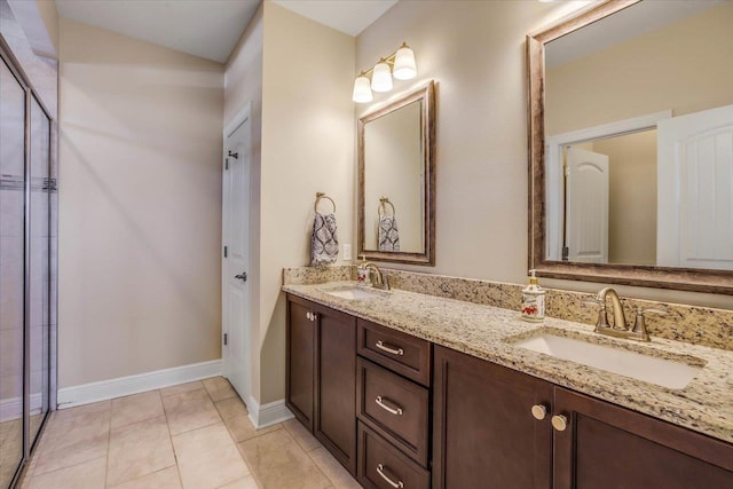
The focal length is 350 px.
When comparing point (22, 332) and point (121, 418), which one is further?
point (121, 418)

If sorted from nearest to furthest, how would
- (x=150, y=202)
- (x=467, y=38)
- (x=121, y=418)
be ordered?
(x=467, y=38) → (x=121, y=418) → (x=150, y=202)

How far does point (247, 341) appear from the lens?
244 centimetres

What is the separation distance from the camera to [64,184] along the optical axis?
2.43 meters

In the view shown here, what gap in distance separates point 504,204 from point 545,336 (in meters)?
0.62

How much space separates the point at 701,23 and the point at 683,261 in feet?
2.40

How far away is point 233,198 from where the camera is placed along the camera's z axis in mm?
2793

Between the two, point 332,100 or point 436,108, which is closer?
point 436,108

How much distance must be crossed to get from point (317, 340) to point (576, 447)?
1306 mm

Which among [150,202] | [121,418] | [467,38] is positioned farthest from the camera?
[150,202]

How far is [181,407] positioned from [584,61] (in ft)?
9.85

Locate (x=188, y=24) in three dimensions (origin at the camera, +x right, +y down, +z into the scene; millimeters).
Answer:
(-1232, -1521, 2447)

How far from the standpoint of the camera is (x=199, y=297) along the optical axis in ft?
9.61

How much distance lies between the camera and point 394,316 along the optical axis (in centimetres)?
142

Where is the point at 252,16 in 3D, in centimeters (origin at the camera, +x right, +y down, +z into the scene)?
(-75, -150, 233)

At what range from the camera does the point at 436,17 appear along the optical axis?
1.93 m

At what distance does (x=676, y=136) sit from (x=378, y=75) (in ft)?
4.89

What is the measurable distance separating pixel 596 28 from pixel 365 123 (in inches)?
55.9

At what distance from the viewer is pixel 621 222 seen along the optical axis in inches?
49.6

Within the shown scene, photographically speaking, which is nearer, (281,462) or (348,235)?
(281,462)

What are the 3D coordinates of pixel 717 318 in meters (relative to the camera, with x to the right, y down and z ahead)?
(1.01, 0.22, 1.02)

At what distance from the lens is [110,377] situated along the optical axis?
8.50 ft

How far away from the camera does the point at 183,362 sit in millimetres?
2859
